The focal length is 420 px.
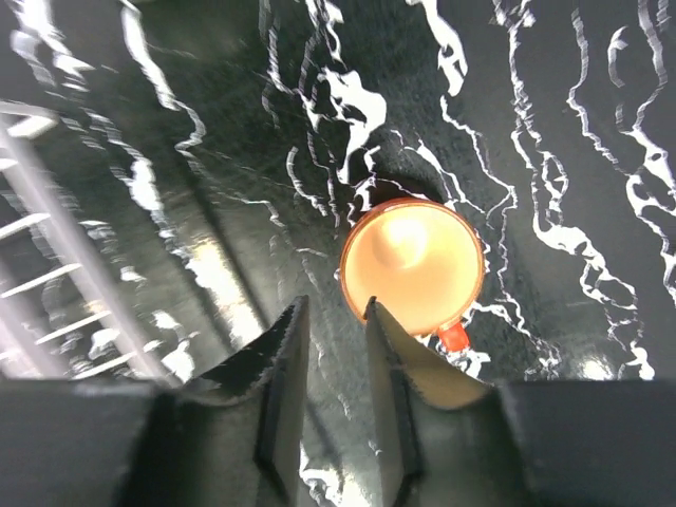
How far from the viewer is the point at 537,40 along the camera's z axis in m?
0.209

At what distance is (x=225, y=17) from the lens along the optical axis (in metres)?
0.204

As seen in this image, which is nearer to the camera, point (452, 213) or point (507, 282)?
point (452, 213)

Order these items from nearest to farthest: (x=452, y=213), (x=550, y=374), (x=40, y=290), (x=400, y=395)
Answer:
(x=400, y=395), (x=452, y=213), (x=40, y=290), (x=550, y=374)

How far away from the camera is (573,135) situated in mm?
222

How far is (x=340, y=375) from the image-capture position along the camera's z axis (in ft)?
0.862

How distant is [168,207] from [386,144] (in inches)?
4.94

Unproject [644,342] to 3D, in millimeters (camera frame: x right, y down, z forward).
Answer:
(192, 54, 259)

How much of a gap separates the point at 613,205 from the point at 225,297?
0.231 meters

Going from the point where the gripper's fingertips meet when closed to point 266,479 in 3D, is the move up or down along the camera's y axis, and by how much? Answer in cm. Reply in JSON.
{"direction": "down", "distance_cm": 1.8}

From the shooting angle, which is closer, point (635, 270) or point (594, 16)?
point (594, 16)

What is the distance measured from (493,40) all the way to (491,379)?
7.81 inches

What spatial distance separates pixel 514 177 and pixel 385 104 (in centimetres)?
8.3

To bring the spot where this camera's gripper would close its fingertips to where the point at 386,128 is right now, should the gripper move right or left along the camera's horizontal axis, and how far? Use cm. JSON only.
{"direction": "right", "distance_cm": 2.5}

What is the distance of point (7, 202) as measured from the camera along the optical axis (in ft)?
0.748

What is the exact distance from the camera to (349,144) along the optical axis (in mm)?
222

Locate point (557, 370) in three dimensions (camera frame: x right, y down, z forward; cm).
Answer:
(13.8, 7.2, 26.4)

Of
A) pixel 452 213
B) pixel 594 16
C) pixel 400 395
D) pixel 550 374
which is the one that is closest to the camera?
pixel 400 395

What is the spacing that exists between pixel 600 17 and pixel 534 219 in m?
0.105

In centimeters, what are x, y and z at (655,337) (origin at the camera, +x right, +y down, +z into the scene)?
(19.8, 5.0, 25.8)

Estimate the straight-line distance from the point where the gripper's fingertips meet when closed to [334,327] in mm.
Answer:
107

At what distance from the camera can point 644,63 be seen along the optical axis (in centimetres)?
21.3

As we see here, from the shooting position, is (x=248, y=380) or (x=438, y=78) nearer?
(x=248, y=380)

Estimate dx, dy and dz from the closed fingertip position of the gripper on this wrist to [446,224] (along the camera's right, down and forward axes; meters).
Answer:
(0.047, -0.034, 0.031)

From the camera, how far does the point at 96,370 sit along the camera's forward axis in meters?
0.259

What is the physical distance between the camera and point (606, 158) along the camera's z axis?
0.742 feet

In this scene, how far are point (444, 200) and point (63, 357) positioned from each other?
251mm
